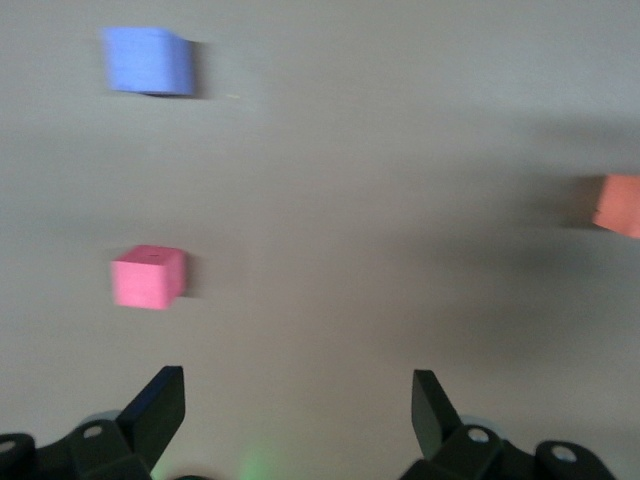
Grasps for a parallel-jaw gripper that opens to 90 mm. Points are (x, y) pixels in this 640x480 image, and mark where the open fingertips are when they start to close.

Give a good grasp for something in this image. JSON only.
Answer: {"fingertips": [[148, 23], [156, 103]]}

